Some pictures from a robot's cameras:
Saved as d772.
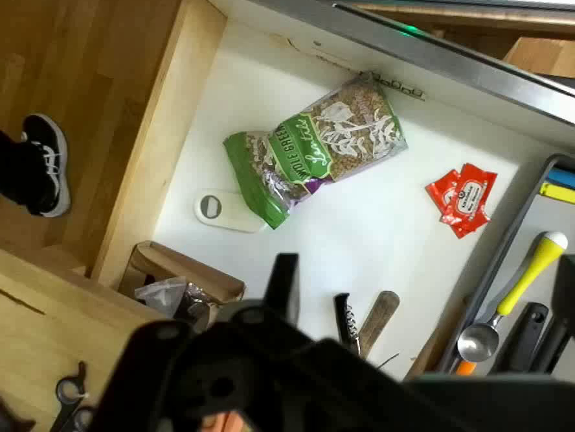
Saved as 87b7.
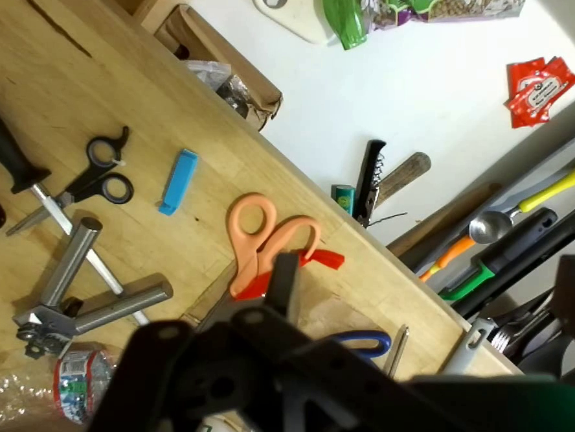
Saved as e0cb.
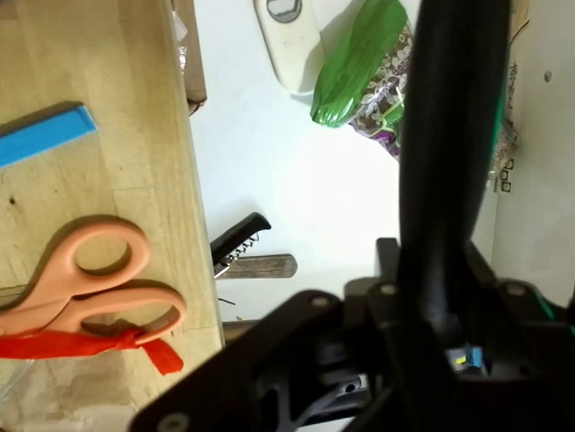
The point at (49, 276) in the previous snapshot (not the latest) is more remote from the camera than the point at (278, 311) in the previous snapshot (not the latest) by 37.7cm.
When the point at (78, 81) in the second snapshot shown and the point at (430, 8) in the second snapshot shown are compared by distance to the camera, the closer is the point at (78, 81) in the second snapshot shown.
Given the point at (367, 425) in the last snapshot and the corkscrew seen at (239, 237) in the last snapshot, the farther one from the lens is the corkscrew seen at (239, 237) in the last snapshot.
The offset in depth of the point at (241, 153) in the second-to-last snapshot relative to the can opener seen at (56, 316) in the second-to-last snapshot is -6.4cm.
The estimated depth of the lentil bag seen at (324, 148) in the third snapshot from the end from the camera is 55.1cm.
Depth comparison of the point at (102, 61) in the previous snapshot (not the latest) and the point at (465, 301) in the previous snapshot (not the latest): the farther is the point at (465, 301) in the previous snapshot (not the latest).
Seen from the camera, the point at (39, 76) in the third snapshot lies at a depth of 25.4cm.
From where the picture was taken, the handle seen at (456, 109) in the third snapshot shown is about 12.5cm away.
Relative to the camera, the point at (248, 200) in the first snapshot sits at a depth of 59.9cm.
